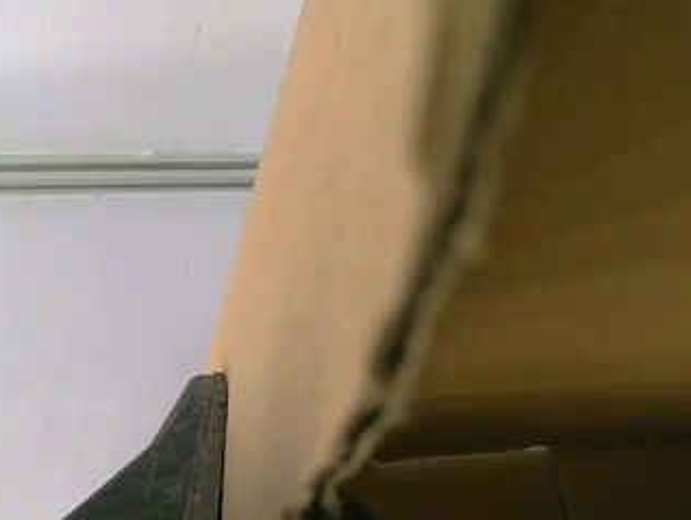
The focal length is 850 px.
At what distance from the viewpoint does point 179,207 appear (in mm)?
845

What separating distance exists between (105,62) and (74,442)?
0.335m

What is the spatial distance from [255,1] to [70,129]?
0.240 m

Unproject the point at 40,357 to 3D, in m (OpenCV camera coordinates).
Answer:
(-0.282, 0.090, 0.757)

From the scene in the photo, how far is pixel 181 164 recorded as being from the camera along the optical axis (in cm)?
84.9

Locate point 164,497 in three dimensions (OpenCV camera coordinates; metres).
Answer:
(-0.019, 0.025, 0.088)

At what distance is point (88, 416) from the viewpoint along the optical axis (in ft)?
2.460

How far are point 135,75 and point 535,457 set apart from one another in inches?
22.02

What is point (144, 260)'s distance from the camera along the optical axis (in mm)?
816

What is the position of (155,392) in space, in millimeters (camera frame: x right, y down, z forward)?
(-177, 123, 773)

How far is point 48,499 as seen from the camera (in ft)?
2.348

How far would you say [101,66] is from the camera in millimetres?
707

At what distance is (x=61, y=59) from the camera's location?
689 millimetres

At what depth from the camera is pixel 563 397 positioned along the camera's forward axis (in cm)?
23.0

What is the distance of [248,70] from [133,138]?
5.89 inches

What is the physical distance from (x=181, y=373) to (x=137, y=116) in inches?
9.59

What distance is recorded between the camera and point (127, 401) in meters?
0.764
